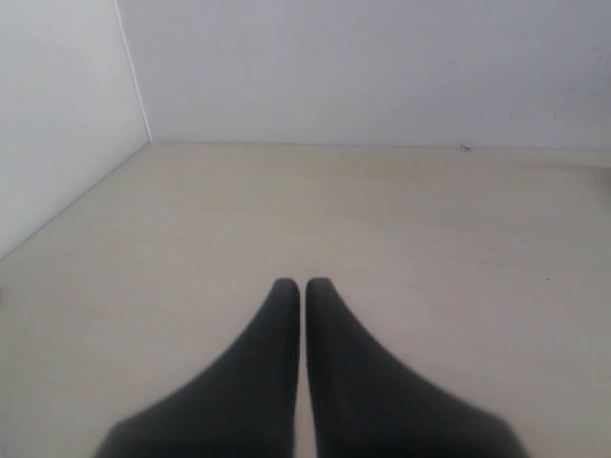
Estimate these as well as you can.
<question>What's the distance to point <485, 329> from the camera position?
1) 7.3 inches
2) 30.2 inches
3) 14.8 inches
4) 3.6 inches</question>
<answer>3) 14.8 inches</answer>
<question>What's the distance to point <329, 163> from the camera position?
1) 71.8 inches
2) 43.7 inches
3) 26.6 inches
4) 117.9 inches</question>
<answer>3) 26.6 inches</answer>
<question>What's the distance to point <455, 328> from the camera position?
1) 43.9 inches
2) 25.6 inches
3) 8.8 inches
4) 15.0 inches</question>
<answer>4) 15.0 inches</answer>
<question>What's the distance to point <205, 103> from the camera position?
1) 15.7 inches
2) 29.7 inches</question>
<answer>2) 29.7 inches</answer>
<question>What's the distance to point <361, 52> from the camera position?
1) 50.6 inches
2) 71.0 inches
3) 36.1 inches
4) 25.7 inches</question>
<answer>4) 25.7 inches</answer>
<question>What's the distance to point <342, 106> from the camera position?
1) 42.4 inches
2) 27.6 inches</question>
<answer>2) 27.6 inches</answer>
